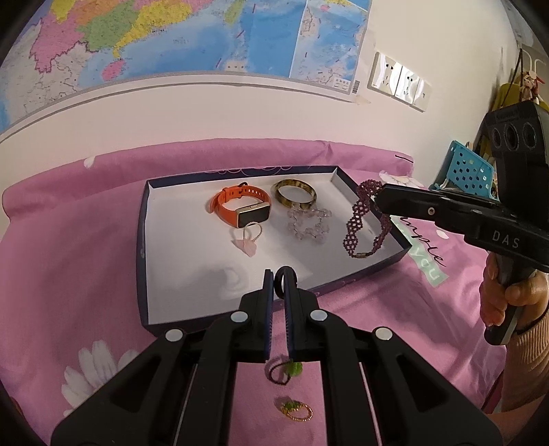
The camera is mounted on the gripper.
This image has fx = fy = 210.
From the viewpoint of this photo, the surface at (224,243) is 22cm away.
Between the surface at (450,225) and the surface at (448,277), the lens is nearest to the surface at (450,225).
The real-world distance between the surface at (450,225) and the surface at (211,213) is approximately 24cm.
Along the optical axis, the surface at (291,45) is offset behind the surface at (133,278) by 8cm.
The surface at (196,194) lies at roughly 26cm from the camera.
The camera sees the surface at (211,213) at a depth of 24cm.
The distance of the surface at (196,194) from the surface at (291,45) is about 27cm.
